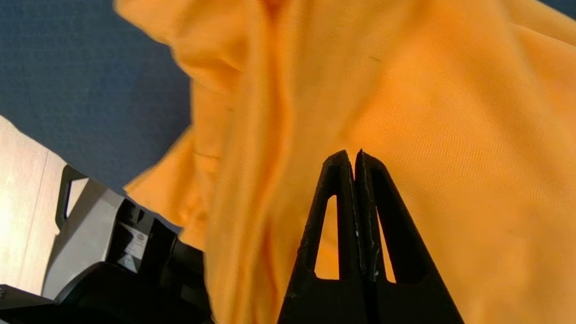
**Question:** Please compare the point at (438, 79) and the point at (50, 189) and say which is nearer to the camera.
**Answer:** The point at (438, 79)

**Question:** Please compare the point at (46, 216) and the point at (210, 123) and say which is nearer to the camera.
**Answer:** The point at (210, 123)

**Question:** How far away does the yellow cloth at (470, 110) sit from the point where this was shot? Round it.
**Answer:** Approx. 14 centimetres

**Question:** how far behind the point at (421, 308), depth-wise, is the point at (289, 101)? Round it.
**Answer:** Approx. 7 centimetres

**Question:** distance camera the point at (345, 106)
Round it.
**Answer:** Approx. 15 centimetres

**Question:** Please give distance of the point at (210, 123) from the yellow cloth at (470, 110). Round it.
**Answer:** Approx. 11 centimetres

